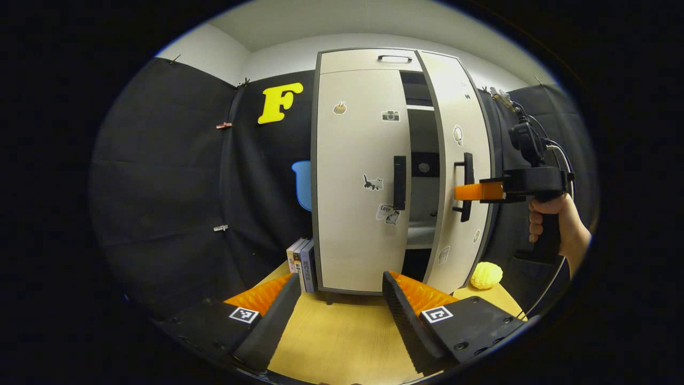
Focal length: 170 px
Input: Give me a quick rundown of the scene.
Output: A tall pale cabinet with stickers and black handles stands on a light wooden surface, with dark curtains around it. A hand on the right holds a black gripper device with an orange tip at one of the doors. Two orange-and-black gripper fingers with square markers show at the bottom, and a yellow letter F hangs on the left.
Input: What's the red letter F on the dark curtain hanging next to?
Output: The letter F is yellow, not red, and it hangs to the left of the cabinet.
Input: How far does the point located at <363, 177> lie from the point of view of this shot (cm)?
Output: Around 44.4 centimeters.
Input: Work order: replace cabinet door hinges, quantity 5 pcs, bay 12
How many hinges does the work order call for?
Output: 5 pcs
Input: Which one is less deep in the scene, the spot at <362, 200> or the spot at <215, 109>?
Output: The spot at <362, 200>, by the look of it.
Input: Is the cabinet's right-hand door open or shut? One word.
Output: Open
